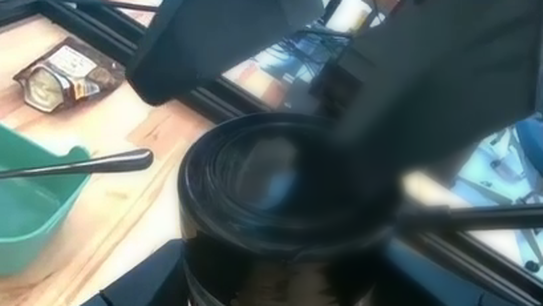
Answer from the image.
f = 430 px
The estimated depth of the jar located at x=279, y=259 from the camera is 2.7 in.
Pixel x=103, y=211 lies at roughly 13.7 in from the camera.
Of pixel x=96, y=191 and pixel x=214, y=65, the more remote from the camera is pixel x=96, y=191.
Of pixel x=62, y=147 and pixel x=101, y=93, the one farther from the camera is pixel x=101, y=93.
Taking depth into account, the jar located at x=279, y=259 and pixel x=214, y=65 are 2.5 in apart.
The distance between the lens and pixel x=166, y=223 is 14.6 in.
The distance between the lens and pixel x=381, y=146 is 2.5 in.
